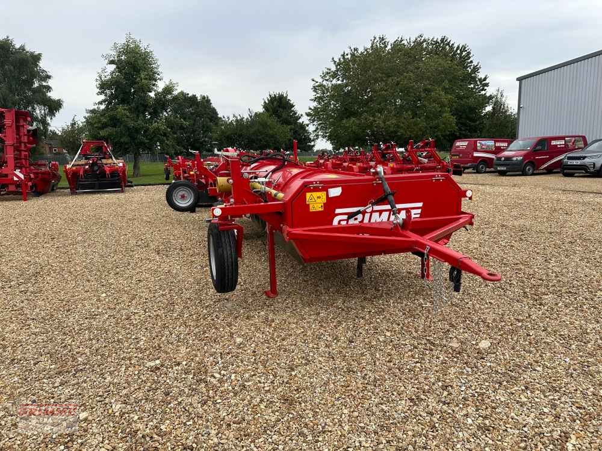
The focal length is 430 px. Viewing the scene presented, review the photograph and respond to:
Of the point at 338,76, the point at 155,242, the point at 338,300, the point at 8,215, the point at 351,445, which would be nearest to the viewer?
the point at 351,445

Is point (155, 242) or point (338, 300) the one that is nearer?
point (338, 300)

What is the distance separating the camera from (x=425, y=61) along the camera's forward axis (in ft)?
84.1

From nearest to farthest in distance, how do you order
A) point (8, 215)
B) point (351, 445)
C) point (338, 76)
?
point (351, 445), point (8, 215), point (338, 76)

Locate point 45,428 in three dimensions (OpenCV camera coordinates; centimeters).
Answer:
(-126, 101, 215)

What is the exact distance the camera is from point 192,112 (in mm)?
56969

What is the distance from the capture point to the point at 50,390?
2.46 meters

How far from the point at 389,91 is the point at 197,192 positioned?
60.0ft

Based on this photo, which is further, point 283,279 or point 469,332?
point 283,279

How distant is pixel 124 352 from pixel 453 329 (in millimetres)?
2280

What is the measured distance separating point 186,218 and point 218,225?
197 inches

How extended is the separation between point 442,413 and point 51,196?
42.6 feet

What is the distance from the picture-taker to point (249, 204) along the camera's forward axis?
3424mm

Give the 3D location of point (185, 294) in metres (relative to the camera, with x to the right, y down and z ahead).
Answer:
(-1.05, 0.64, 3.96)

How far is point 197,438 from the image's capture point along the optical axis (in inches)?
81.0

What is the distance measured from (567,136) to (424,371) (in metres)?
18.1

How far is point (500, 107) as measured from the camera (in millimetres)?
43406

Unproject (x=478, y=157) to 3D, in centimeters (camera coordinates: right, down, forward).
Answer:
(778, -300, 1903)

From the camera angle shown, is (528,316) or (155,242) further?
(155,242)

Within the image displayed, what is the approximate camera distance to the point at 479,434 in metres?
2.03

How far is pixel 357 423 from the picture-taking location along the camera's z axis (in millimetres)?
2131

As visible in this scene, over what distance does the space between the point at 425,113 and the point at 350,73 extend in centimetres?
501

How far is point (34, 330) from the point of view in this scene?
3.27m
